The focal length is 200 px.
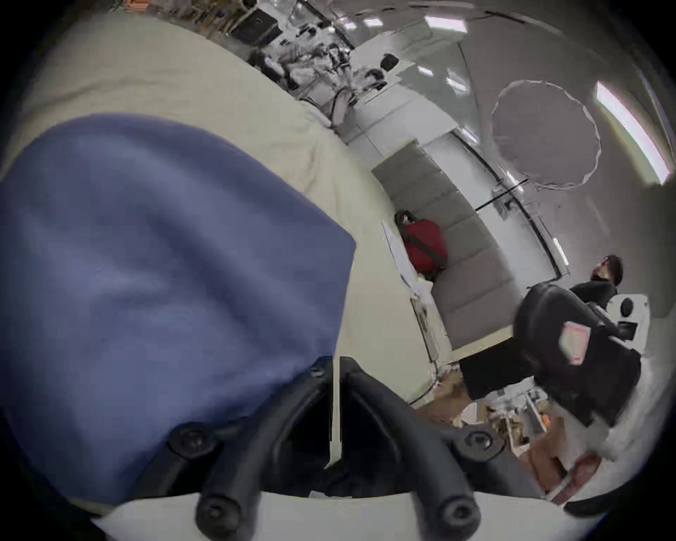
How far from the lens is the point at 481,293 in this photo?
67.0 centimetres

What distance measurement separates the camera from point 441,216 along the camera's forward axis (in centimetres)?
82.3

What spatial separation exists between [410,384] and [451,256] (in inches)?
26.10

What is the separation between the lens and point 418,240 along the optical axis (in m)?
0.737

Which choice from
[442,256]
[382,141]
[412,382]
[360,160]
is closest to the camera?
[412,382]

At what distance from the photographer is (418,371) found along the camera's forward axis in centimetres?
32.1

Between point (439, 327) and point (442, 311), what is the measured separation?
151 mm

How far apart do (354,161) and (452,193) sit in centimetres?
48.9

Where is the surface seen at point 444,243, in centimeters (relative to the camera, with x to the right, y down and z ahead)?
(46.7, -12.1, 79.6)

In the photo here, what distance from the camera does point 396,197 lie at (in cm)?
99.2

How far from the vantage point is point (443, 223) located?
2.664 ft

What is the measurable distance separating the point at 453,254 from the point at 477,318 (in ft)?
0.951

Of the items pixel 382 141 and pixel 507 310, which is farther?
pixel 382 141

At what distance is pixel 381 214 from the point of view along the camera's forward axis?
2.115 feet

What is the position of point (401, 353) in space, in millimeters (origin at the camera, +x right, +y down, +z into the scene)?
(104, 134, 301)

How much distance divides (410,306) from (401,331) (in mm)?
118

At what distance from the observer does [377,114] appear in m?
2.723

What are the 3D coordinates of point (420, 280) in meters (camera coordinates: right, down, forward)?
(0.272, 0.031, 0.624)

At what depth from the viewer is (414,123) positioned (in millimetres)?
2299

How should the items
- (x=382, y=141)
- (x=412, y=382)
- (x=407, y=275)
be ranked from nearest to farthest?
(x=412, y=382), (x=407, y=275), (x=382, y=141)

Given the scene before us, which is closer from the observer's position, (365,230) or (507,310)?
(365,230)

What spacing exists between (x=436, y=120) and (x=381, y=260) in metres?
2.997

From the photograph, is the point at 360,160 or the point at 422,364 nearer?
the point at 422,364
